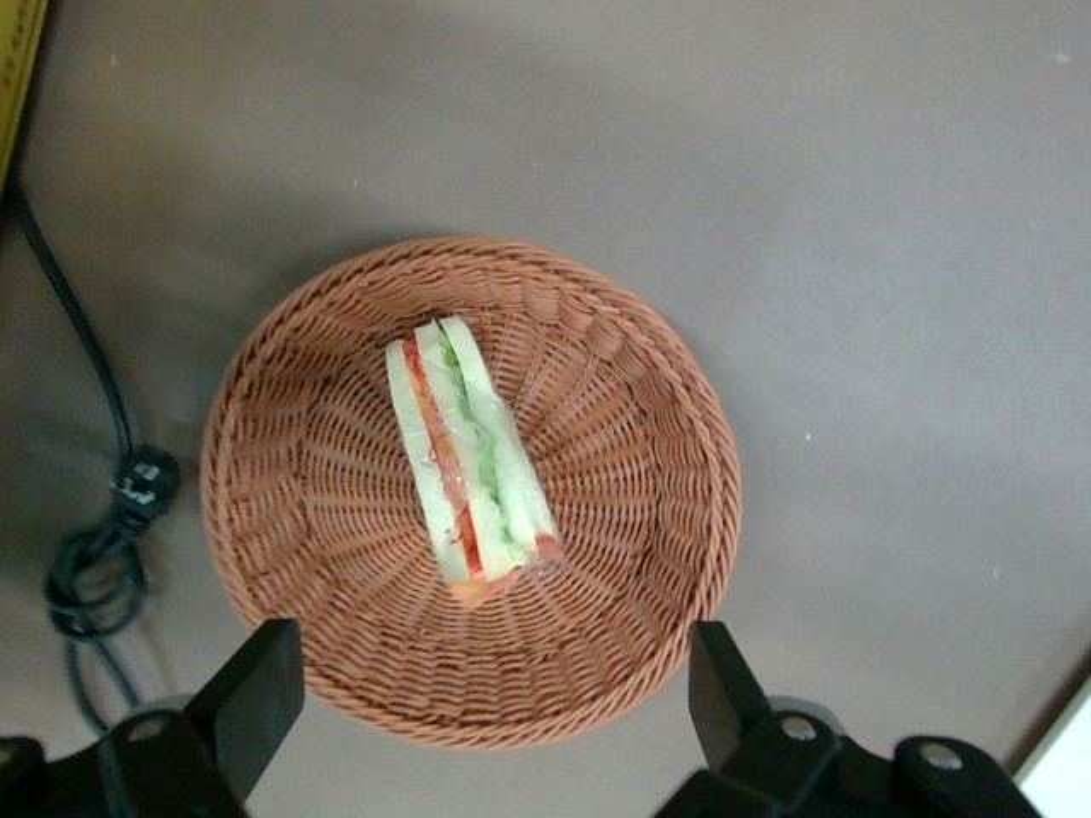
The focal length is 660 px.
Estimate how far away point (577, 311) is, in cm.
34.1
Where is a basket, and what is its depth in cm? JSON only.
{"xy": [312, 510], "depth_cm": 40.6}
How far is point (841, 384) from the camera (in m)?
0.385
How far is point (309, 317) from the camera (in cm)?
34.1
